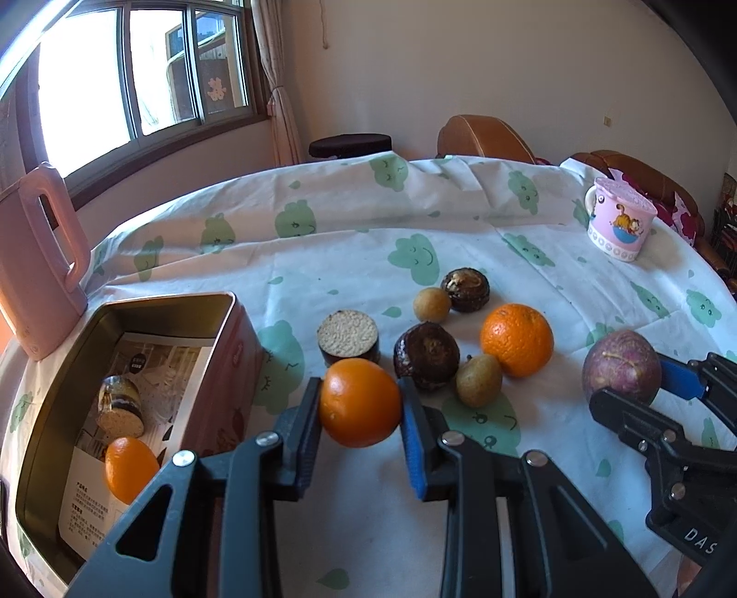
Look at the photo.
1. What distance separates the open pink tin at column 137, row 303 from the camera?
15.7 cm
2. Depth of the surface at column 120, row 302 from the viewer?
15.7 cm
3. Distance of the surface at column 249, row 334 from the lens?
15.5 cm
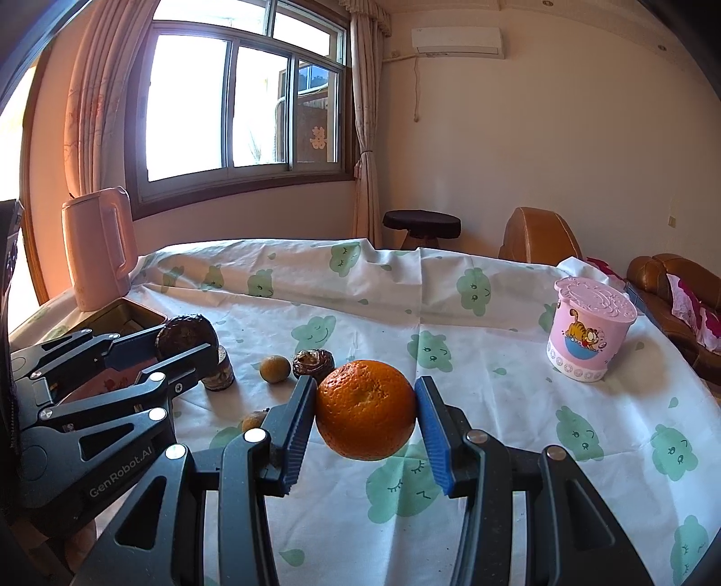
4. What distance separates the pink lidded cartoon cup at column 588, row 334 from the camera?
19.8 cm
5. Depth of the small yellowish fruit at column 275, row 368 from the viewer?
22.3 cm
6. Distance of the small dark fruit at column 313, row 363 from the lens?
22.6 cm
